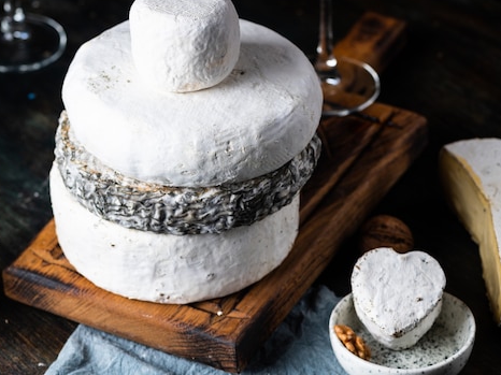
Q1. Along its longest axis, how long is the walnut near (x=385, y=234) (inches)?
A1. 1.6

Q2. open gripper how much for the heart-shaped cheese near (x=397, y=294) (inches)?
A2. 2.8

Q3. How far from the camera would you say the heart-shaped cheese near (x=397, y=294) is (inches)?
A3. 45.9

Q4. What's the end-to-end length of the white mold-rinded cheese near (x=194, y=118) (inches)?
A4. 6.9

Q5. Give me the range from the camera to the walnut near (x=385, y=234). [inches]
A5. 50.6

